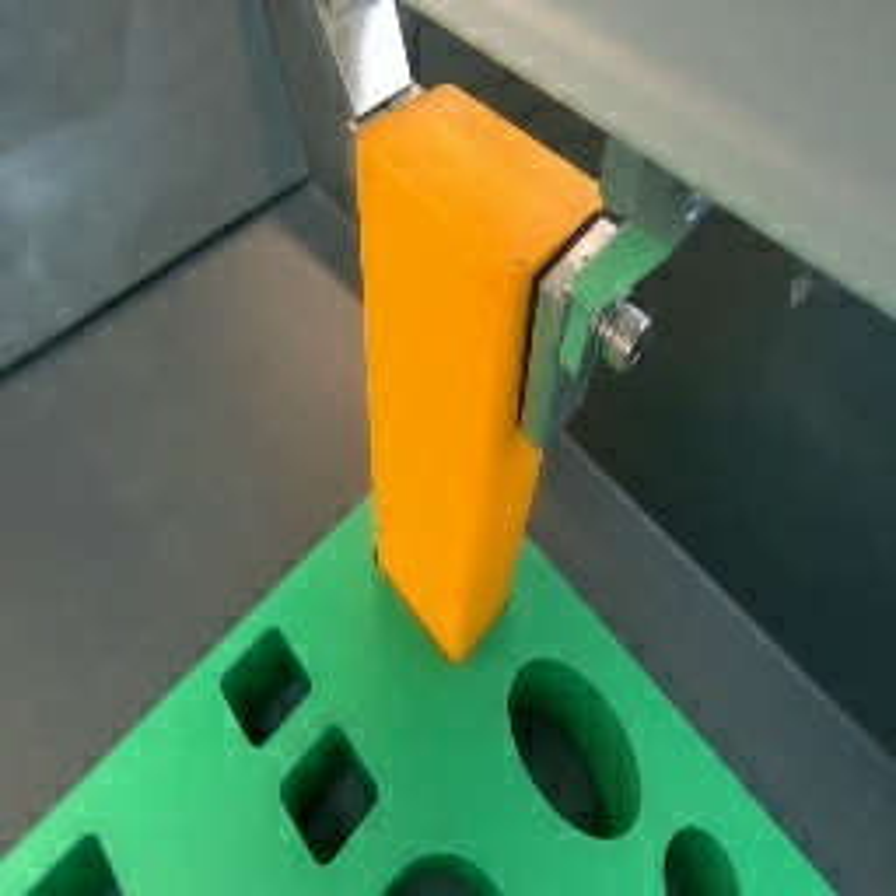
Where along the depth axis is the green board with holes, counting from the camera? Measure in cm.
20.5 centimeters
